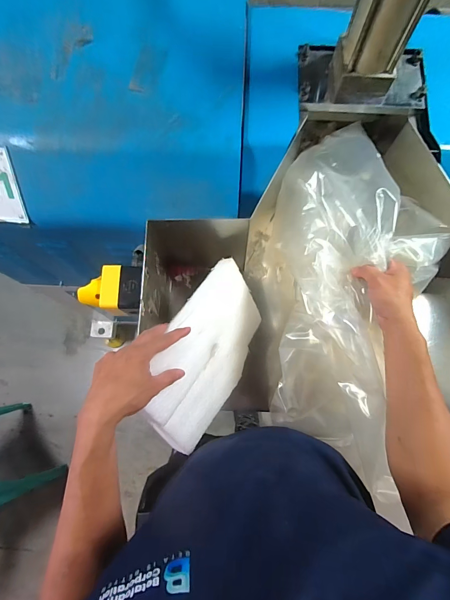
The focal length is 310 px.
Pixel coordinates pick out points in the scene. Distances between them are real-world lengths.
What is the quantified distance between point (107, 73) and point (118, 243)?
0.297 m

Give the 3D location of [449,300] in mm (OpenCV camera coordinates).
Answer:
(531, 5, 721)

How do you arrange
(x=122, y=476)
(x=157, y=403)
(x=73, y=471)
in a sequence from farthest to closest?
(x=122, y=476)
(x=157, y=403)
(x=73, y=471)

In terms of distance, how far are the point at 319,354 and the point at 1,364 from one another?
1751 mm

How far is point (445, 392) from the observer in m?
0.717

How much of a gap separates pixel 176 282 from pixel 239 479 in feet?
1.563

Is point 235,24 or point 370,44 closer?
point 370,44

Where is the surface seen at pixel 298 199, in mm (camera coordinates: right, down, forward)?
(135, -179, 577)

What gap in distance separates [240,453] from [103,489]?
178mm

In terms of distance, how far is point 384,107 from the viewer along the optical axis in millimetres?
595

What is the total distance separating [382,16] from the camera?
476mm

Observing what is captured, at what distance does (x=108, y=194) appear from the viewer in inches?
23.08

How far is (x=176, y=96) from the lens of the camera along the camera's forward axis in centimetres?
57.4

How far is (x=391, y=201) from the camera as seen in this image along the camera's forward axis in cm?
51.1

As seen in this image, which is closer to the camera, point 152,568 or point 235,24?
point 152,568

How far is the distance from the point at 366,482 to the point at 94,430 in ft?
1.567

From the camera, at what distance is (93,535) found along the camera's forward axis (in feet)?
1.176

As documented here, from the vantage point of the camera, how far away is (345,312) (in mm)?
490

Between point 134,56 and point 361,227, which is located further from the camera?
point 134,56

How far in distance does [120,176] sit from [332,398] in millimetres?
586

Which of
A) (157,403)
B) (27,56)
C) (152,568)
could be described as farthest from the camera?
(27,56)

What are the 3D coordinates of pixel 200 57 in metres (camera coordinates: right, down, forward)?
(-0.043, -0.434, 0.596)

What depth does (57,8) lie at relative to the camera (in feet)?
2.030
